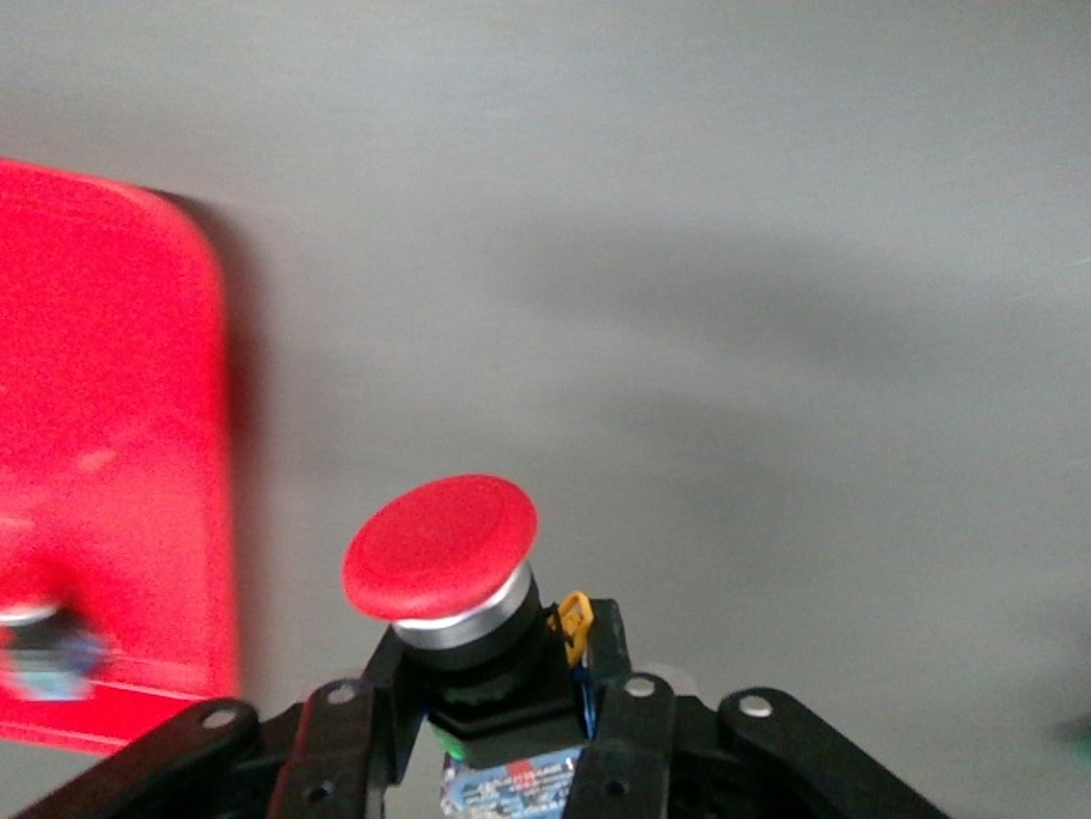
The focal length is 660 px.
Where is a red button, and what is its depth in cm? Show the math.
Pixel: (440, 546)
Opposite edges: (342, 574), (537, 526)
Size in pixels = √((537 - 342)² + (574 - 526)²) = 201 px
Actual size ≈ 3.6 cm
Depth = focal length · actual size / size in pixels = 660 · 3.6 / 201 = 11.8 cm
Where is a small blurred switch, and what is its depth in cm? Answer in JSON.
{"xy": [43, 649], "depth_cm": 35.4}
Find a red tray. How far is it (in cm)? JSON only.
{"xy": [103, 463], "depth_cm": 33.0}
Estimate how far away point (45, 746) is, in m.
0.431
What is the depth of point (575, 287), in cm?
28.0
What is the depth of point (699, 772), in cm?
10.6
